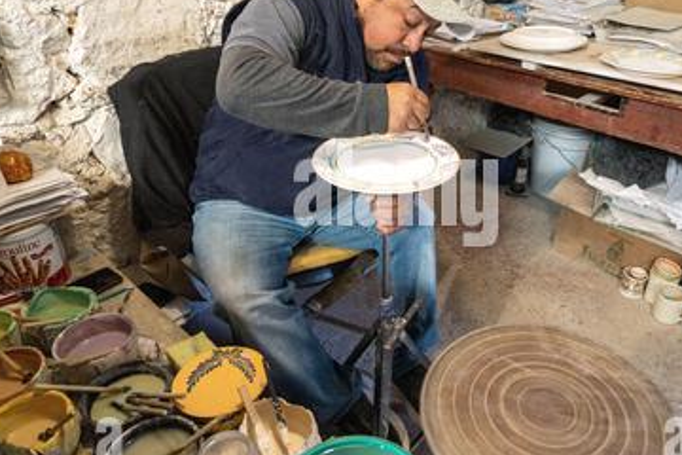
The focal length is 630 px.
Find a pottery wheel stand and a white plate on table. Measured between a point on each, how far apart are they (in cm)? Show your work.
Pottery wheel stand: at (387, 347), depth ≈ 131.9 cm
White plate on table: at (387, 163), depth ≈ 122.7 cm
Offset across the image ≈ 38.0 cm
Depth offset = 131.9 - 122.7 = 9.2 cm
Total distance = √(offset across the image² + depth offset²) = √(38.0² + 9.2²) = 39.1 cm
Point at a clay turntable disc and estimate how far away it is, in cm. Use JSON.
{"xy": [544, 412], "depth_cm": 95.6}
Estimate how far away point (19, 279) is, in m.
1.329
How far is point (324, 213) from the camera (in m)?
1.555
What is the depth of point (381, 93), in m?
1.175
